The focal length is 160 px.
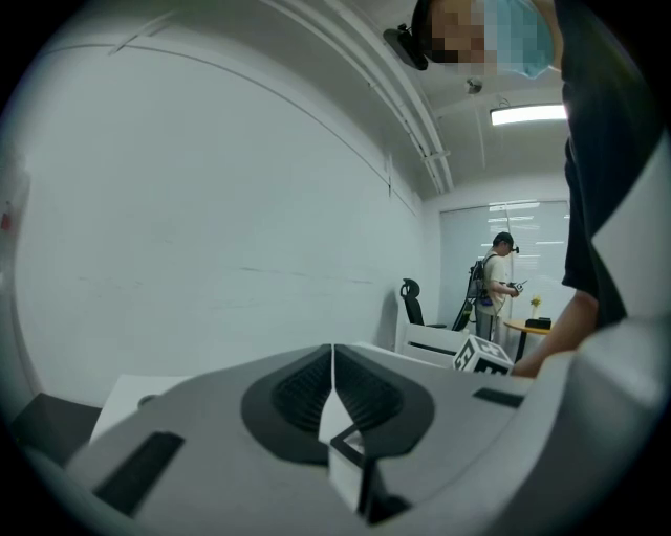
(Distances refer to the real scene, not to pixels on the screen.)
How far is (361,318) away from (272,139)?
134.6 cm

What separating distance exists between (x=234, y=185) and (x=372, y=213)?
3.597ft

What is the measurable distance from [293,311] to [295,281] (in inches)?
6.36

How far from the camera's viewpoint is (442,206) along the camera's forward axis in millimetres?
2310

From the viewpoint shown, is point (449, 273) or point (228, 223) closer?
point (228, 223)

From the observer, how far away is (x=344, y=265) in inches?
42.63

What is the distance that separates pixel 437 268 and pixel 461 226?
0.797 m

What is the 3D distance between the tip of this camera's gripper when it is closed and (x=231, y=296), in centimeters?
66.0

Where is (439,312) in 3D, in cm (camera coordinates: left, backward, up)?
(-163.4, -217.0, -69.0)

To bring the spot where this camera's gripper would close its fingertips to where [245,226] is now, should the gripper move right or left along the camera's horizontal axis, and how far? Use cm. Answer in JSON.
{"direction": "left", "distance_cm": 40.4}

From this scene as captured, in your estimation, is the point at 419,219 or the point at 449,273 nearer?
the point at 449,273

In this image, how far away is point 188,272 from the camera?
47.1 centimetres

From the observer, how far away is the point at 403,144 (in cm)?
209.5

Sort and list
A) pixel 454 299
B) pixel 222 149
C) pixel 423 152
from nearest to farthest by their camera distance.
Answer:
pixel 222 149 → pixel 423 152 → pixel 454 299

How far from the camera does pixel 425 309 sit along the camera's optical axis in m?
2.314

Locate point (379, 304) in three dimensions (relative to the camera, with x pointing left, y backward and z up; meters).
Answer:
(-0.402, -1.414, -0.330)

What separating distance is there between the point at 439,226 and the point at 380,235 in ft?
5.422

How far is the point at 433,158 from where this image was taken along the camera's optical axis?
5.178 ft

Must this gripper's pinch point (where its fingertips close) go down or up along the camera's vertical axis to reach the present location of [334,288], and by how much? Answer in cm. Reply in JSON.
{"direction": "down", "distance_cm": 7.6}

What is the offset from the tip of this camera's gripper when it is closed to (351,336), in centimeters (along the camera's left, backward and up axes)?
(-11.5, -103.2, -46.5)

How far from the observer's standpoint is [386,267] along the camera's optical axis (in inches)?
59.34

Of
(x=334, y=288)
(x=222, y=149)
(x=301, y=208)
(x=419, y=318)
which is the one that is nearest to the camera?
(x=222, y=149)

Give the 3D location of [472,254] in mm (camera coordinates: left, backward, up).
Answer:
(-2083, -1964, 210)

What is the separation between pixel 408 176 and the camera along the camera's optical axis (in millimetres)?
2169

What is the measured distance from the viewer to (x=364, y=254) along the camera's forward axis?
4.094 ft

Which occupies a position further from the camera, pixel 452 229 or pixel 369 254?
pixel 452 229

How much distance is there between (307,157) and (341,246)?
61.5cm
